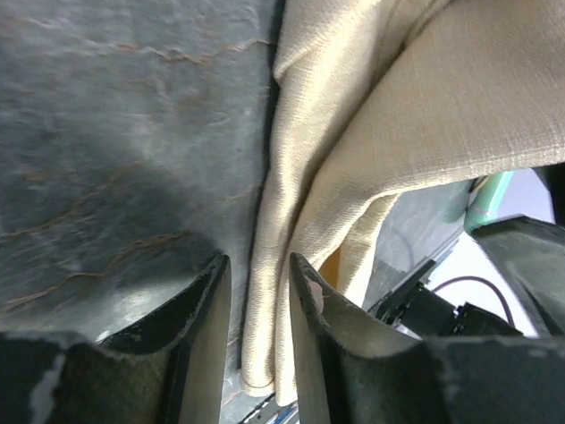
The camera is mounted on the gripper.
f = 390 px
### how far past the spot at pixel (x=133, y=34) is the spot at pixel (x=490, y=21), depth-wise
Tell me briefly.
Roughly 4.1 centimetres farther from the camera.

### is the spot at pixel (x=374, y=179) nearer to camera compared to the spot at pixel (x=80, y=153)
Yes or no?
no

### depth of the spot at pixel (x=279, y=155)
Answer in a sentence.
It's 13.0 centimetres away.

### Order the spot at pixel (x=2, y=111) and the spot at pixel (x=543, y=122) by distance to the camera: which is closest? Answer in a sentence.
The spot at pixel (x=2, y=111) is closest.

